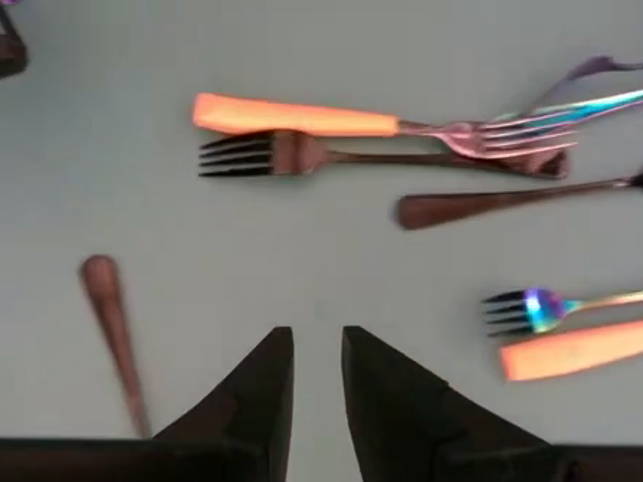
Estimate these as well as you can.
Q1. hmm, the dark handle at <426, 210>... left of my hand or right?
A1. Right.

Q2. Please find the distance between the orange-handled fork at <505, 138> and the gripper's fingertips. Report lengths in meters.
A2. 0.208 meters.

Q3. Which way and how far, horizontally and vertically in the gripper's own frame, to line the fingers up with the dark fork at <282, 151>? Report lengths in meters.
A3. 0.005 meters left; 0.027 meters up.

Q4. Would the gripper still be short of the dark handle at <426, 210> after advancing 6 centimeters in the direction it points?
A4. Yes.

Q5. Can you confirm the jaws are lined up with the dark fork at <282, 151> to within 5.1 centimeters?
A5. Yes.

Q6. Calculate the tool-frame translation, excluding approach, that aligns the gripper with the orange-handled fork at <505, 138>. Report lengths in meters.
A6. 0.118 meters right; 0.033 meters up.

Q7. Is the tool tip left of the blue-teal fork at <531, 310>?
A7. Yes.

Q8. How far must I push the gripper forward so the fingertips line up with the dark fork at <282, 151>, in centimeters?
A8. 15.7 centimeters.

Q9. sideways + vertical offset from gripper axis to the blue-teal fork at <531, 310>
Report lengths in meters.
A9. 0.122 meters right; 0.048 meters down.

